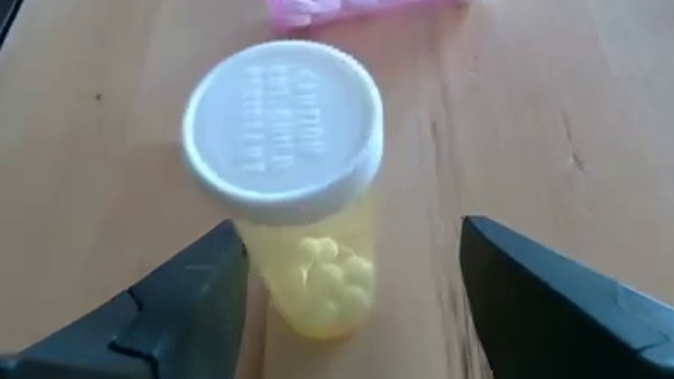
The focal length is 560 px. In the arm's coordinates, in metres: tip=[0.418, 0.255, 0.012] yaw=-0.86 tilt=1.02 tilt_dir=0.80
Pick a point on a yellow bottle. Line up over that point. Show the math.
Yellow bottle: pixel (287, 205)
Where the gripper would land: (365, 237)
Offset right in the picture ~ -0.008 m
Offset up in the picture ~ -0.015 m (as if seen from straight overhead; perspective puts the point's pixel above the landing spot)
Picture right, in the arm's axes = (cos(yaw), sin(yaw)) = (cos(-0.86), sin(-0.86)) = (0.652, -0.758)
Picture up, in the arm's axes = (-sin(yaw), cos(yaw)) = (0.758, 0.652)
Move = offset right * picture right + offset up * picture up = -0.008 * (0.652, -0.758) + (-0.015) * (0.758, 0.652) = (-0.017, -0.004) m
Target = tip + move = (0.418, 0.255) + (-0.017, -0.004) = (0.401, 0.251) m
Length of the move = sqrt((-0.017)**2 + (-0.004)**2) = 0.017 m
Lined up already (within 0.02 m)? 0.017 < 0.02, so yes
